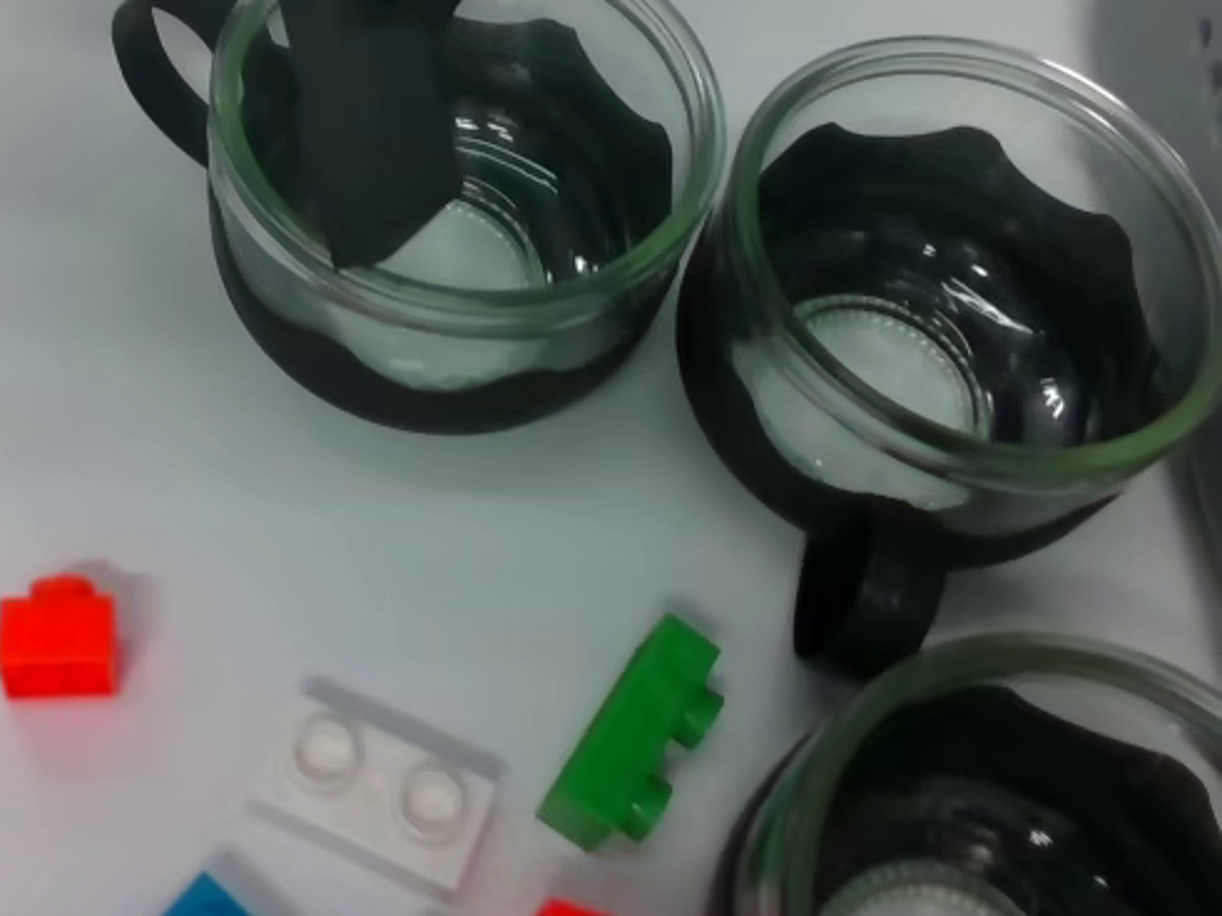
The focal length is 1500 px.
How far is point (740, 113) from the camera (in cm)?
28.5
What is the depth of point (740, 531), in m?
0.24
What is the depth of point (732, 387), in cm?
22.1
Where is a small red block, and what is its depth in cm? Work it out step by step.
Pixel: (53, 633)
Opposite edges: (55, 578), (55, 695)
Span in pixels = 695 - 578 = 117 px
Real span ~ 1.6 cm
Depth = focal length * real span / span in pixels = 1500 * 1.6 / 117 = 20.5 cm
